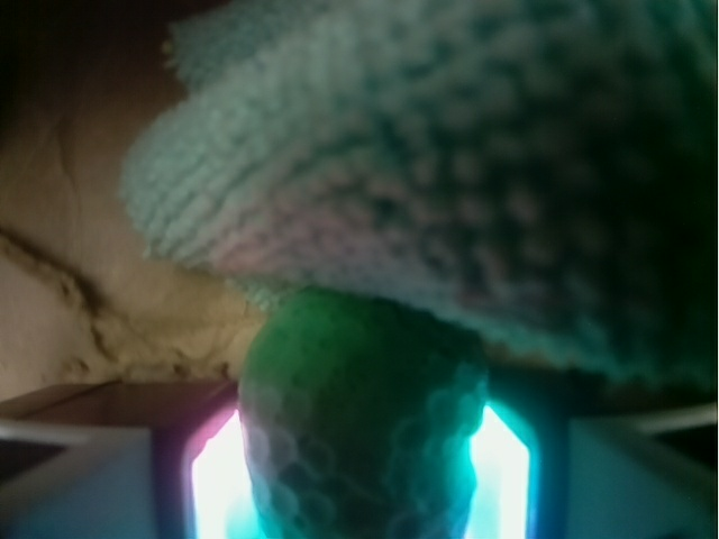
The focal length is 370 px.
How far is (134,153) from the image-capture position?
6.1cm

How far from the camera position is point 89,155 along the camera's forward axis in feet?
0.199

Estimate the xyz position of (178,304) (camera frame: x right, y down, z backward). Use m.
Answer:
(-0.028, 0.005, -0.063)

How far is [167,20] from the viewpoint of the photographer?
0.207 ft

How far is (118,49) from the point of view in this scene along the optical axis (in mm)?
62

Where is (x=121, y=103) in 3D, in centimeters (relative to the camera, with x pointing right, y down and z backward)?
(-3.8, -3.0, -6.2)

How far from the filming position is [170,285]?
63mm

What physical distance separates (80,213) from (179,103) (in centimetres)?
2.6

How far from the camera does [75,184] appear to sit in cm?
6.0

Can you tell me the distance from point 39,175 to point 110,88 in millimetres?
19

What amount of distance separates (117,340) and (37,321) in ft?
0.055

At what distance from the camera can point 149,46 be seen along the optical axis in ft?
0.206

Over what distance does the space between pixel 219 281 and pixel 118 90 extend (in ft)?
0.125

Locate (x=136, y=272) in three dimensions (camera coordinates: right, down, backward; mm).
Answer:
(-35, 0, -62)

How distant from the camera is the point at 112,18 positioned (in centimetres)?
6.2

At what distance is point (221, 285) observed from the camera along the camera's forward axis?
6.5cm
